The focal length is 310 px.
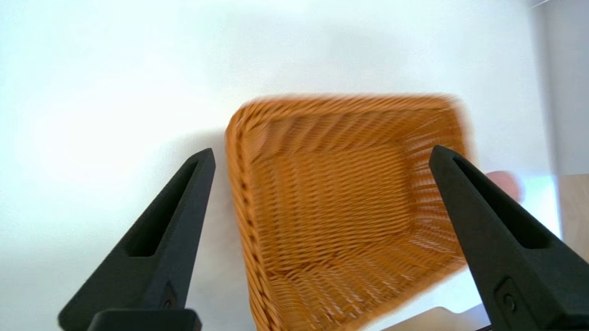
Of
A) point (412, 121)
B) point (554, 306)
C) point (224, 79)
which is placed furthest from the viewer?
point (412, 121)

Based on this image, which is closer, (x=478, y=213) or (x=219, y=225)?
(x=478, y=213)

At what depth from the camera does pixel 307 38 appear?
0.38 m

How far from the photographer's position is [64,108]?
0.814 feet

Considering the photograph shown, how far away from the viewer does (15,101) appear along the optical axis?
234mm

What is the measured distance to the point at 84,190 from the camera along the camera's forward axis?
248mm

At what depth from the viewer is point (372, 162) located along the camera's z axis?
0.39m

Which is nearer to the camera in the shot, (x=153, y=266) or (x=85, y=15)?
(x=153, y=266)

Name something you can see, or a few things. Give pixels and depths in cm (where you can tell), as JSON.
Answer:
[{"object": "basket", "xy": [342, 211], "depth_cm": 35.7}, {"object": "peach", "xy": [509, 183]}]

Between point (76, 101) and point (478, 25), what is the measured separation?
66.9cm

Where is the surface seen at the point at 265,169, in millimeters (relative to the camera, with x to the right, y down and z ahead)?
(-30, 5, 319)

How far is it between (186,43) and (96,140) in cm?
12.2

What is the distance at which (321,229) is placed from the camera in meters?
0.34

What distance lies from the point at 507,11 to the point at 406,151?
0.51 metres

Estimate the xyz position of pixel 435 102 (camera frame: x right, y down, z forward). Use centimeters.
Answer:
(15.5, -7.0, 33.9)

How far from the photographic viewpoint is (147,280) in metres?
0.07

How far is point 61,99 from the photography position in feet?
0.81

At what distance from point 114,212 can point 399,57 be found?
416 mm
